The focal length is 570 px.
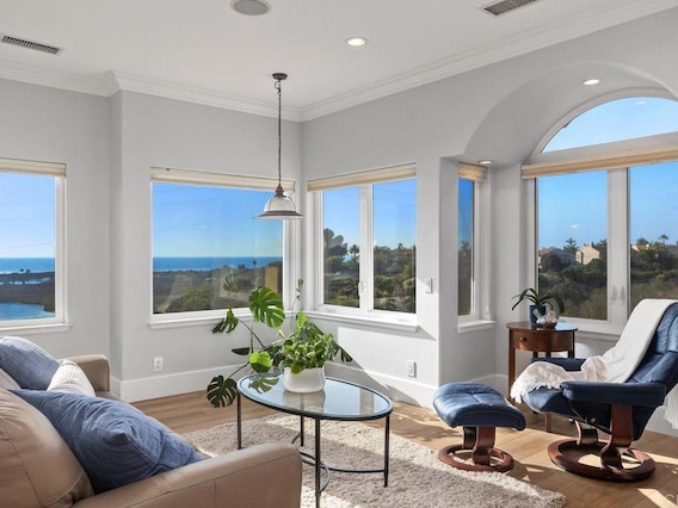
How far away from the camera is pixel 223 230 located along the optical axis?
554 cm

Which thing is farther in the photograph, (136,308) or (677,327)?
(136,308)

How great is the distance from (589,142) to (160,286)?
12.5 feet

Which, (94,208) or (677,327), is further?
(94,208)

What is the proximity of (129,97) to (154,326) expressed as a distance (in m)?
1.95

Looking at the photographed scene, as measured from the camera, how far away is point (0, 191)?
14.9 feet

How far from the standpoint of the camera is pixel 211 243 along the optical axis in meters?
5.47

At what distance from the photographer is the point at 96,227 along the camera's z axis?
4.90m

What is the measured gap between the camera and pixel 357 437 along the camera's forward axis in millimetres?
3847

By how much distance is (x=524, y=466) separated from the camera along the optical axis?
10.9ft

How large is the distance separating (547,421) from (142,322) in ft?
10.9

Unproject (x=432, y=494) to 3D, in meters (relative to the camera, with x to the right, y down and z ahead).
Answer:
(0.48, 1.23, 2.93)

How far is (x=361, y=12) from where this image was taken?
11.4 feet

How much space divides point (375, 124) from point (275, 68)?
106 centimetres

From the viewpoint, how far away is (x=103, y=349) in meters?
4.94

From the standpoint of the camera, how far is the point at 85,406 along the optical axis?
163cm

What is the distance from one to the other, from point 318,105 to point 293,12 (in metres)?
2.11

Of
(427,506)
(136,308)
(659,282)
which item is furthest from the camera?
(136,308)

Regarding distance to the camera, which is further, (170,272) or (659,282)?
(170,272)

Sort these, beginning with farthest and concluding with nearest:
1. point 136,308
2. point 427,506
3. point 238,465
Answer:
1. point 136,308
2. point 427,506
3. point 238,465

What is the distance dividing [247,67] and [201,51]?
1.48 feet

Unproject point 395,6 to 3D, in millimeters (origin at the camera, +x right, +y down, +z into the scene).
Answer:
(337, -1473, 3394)

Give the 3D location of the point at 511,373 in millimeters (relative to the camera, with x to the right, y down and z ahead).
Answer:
(1320, 918, 4368)
